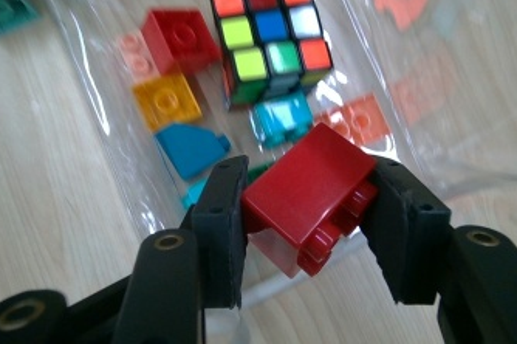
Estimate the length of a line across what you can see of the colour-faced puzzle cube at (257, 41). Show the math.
Physical span ≈ 5.3 cm
Edges: (224, 47), (321, 31)
Span in the image = √((321 − 224)² + (47 − 31)²) = 98 px
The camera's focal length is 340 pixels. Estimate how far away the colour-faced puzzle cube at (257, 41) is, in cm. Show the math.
Depth = focal length × physical span ÷ span in the image = 340 × 5.3 ÷ 98 = 18.4 cm
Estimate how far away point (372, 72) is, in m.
0.249
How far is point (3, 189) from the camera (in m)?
0.199
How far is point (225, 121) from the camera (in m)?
0.226
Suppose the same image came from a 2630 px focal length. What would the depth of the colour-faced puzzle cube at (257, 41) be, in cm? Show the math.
Depth = focal length × physical span ÷ span in the image = 2630 × 5.3 ÷ 98 = 142.2 cm
